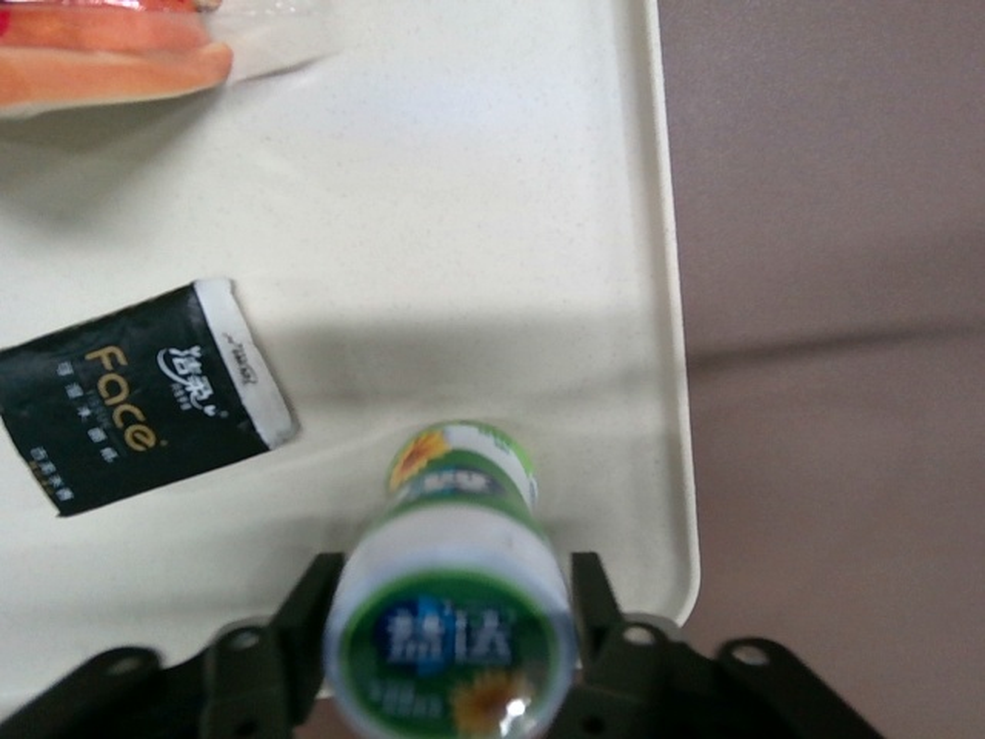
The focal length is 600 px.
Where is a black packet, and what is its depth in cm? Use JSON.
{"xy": [139, 393], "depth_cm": 17.0}
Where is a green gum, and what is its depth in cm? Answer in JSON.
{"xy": [457, 616], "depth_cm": 12.0}
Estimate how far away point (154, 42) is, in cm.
14.6
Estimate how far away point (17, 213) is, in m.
0.185
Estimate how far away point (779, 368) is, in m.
0.198
